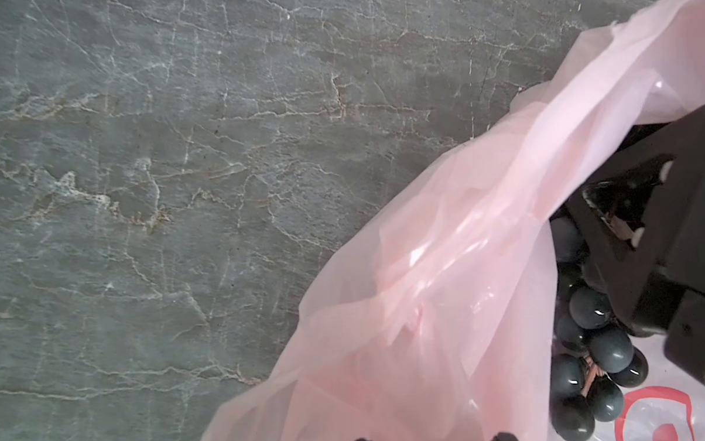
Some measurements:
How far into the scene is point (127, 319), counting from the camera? 6.5 inches
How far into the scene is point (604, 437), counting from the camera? 6.4 inches
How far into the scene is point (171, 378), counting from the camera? 6.4 inches
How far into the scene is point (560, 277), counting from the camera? 6.0 inches
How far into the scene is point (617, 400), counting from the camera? 5.9 inches
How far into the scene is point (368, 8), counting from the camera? 8.4 inches
